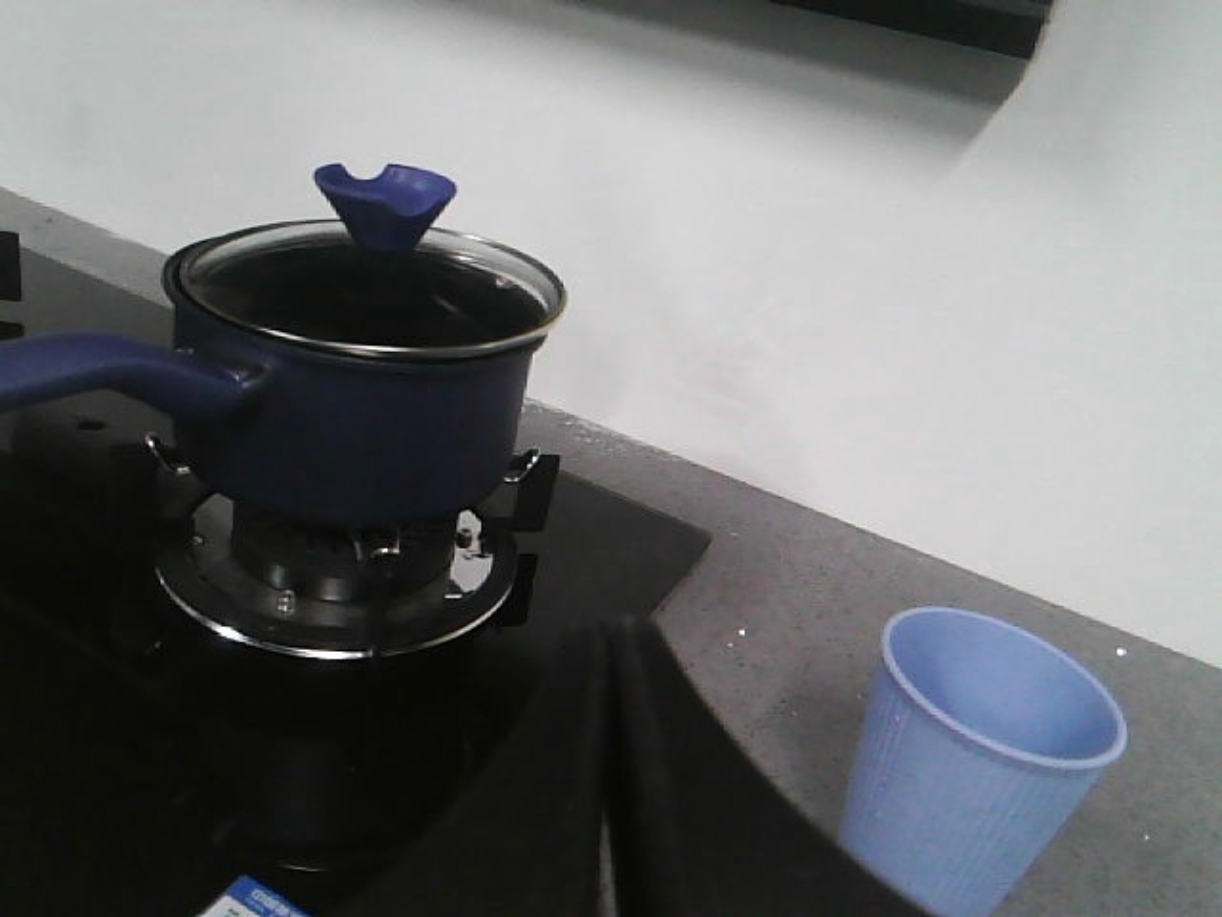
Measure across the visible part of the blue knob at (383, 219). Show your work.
Physical size ~ 4.1 cm
Edge pixels: (382, 253), (385, 167)
Apparent size = sqrt((385 - 382)**2 + (253 - 167)**2) = 86 px
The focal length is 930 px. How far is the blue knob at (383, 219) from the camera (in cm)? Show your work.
Distance = focal length * physical size / apparent size = 930 * 4.1 / 86 = 44.3 cm
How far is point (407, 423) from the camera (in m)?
0.380
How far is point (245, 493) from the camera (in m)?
0.389
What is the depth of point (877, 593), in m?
0.562
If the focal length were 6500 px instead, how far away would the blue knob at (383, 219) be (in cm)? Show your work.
Distance = focal length * physical size / apparent size = 6500 * 4.1 / 86 = 309.9 cm
